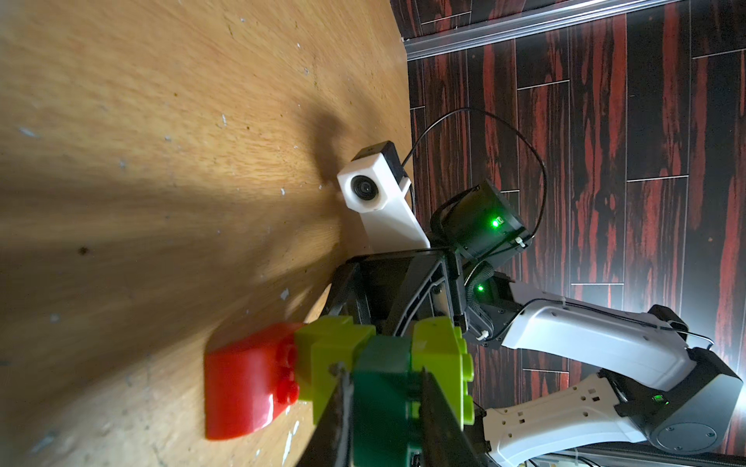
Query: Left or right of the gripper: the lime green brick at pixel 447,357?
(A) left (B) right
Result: (B)
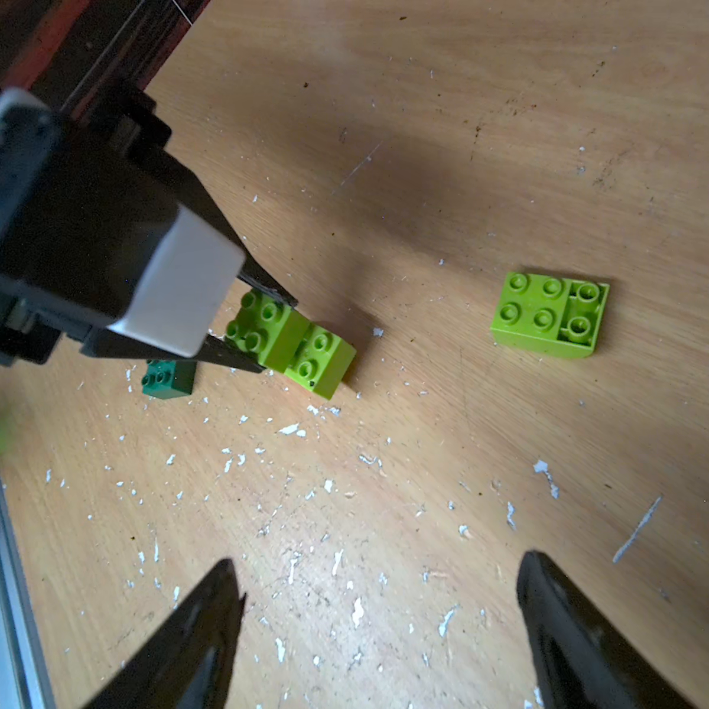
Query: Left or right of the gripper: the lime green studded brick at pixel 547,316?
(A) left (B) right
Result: (B)
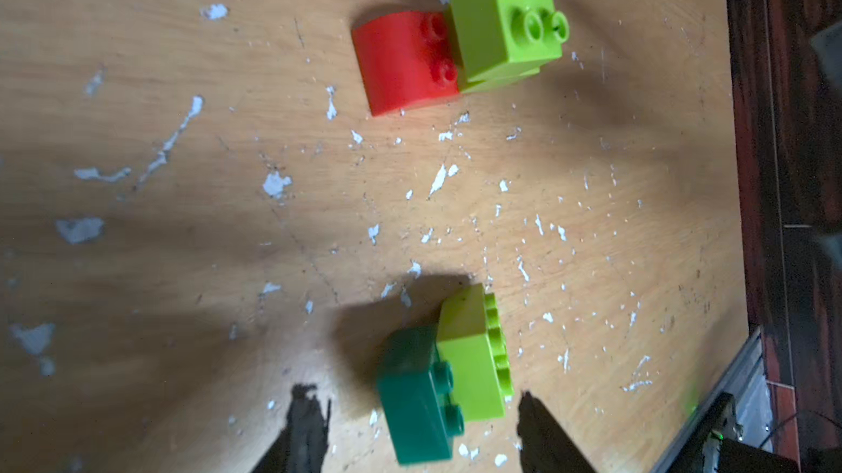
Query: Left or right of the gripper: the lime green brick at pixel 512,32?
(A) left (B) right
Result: (B)
